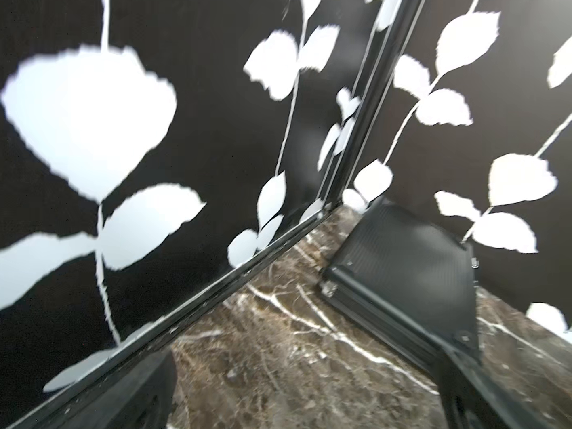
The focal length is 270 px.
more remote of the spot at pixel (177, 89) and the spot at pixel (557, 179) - The spot at pixel (557, 179)
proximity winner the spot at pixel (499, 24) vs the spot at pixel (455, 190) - The spot at pixel (499, 24)
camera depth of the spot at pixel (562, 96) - 39.5 centimeters
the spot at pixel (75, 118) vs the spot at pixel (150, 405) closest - The spot at pixel (150, 405)
